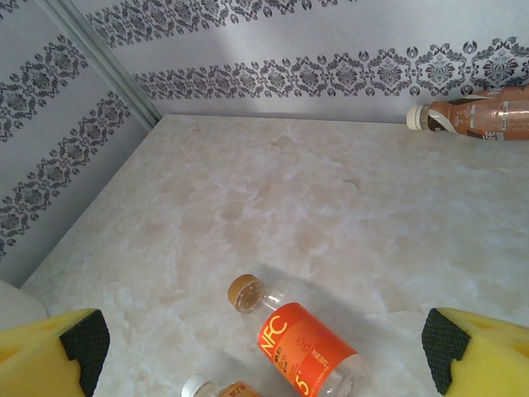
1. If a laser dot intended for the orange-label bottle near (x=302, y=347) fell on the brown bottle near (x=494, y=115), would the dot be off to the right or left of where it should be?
Right.
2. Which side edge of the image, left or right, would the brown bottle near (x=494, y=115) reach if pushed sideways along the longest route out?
Left.
